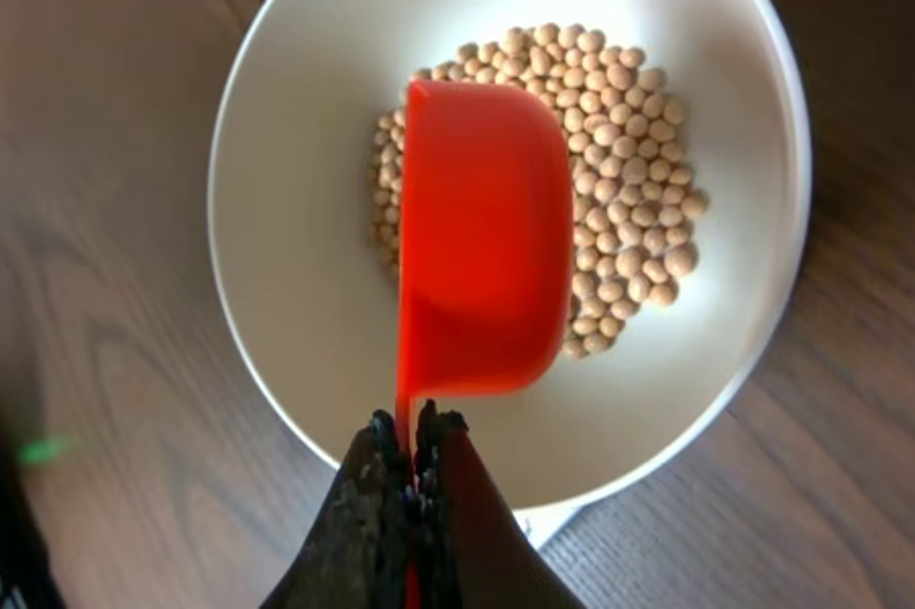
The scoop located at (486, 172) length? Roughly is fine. approx. 48 millimeters
